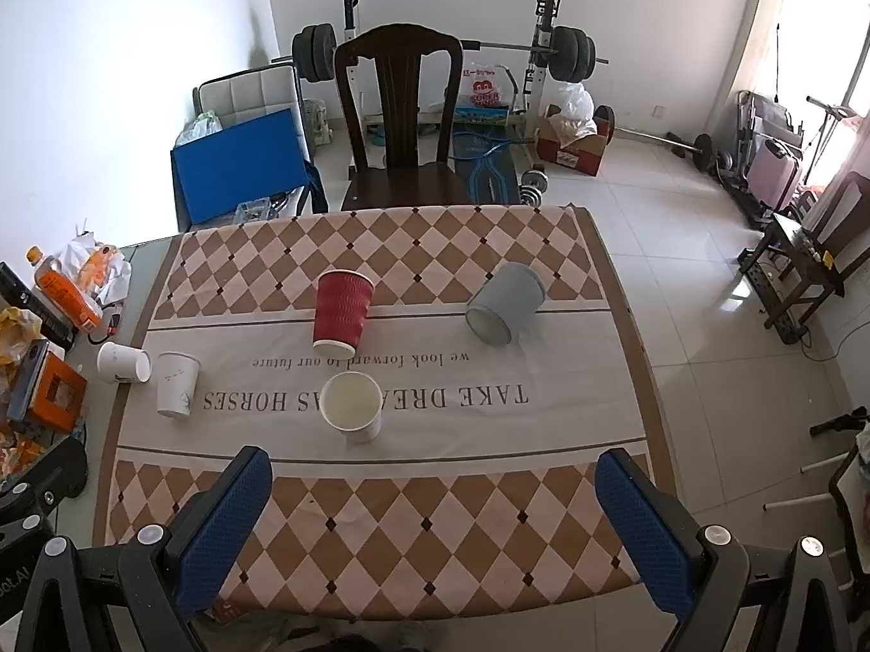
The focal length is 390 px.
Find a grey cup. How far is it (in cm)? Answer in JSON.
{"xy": [506, 304], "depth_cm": 53.2}
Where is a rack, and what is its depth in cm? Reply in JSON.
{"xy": [538, 59], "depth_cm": 164.9}
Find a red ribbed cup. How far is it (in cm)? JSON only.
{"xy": [341, 314], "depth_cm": 53.6}
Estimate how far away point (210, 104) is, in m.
1.098
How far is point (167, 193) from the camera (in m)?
1.023
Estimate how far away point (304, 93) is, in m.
1.990
